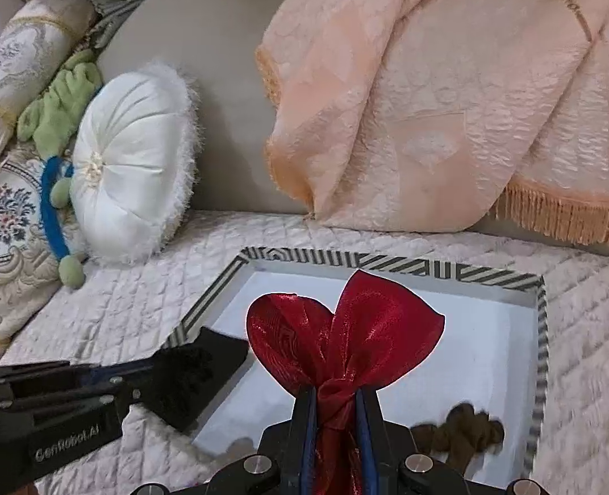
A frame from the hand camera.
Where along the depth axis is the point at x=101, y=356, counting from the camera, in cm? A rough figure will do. 40 cm
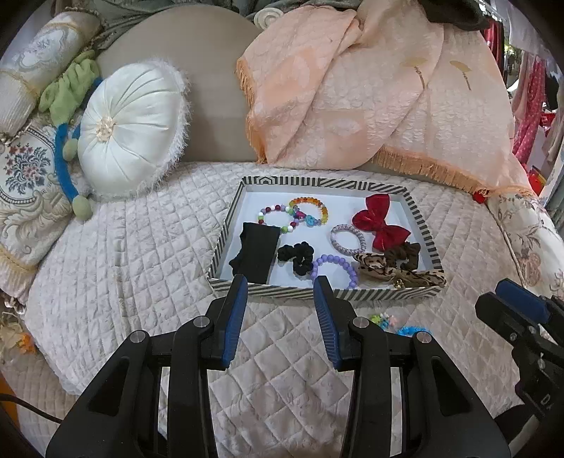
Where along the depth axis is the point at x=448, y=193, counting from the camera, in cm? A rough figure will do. 43 cm
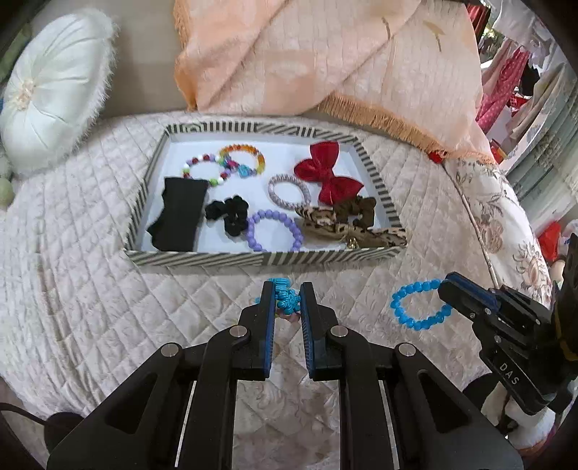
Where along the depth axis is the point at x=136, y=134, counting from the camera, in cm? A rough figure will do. 32 cm
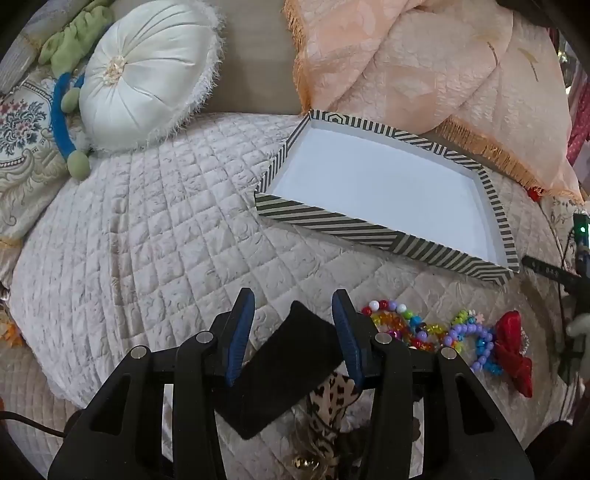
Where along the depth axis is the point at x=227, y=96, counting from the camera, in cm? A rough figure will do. 43 cm
